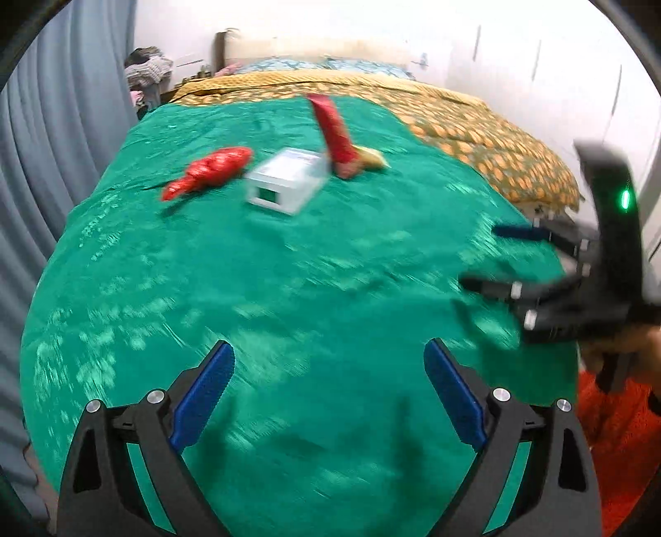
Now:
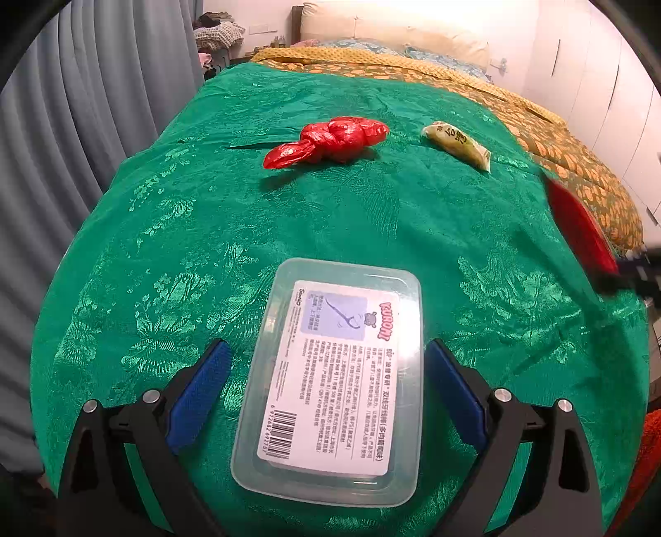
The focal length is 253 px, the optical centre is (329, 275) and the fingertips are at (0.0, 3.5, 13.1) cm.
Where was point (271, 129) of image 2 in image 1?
[174, 168]
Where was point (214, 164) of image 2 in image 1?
[134, 203]
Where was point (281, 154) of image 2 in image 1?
[171, 190]
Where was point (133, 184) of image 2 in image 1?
[80, 227]
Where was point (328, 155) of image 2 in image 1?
[206, 183]
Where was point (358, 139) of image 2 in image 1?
[227, 166]
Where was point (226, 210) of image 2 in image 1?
[139, 234]
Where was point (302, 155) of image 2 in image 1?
[186, 188]
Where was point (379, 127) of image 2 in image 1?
[245, 152]
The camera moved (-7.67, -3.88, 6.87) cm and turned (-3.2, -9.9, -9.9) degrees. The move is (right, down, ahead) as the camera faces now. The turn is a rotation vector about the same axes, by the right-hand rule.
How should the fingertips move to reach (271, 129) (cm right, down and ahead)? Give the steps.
In image 1: (174, 168)
Lens distortion: too large to triangulate
Estimated depth ≈ 26.2 cm
Right of the camera ≈ -7.0 cm
Down from the camera ≈ -17.6 cm
Offset = (right, down, depth) − fingertips = (-7.0, -17.6, 26.2) − (0.0, 3.5, 13.1) = (-7.0, -21.1, 13.1) cm
Between the fingers? no
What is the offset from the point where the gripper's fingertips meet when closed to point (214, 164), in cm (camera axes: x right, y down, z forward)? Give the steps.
In image 1: (134, 203)
Lens distortion: too large to triangulate
Estimated depth ≈ 20.9 cm
Right of the camera ≈ -11.1 cm
Down from the camera ≈ -10.7 cm
Offset = (right, down, depth) − fingertips = (-11.1, -10.7, 20.9) − (0.0, 3.5, 13.1) = (-11.1, -14.2, 7.8) cm
Between the fingers? no
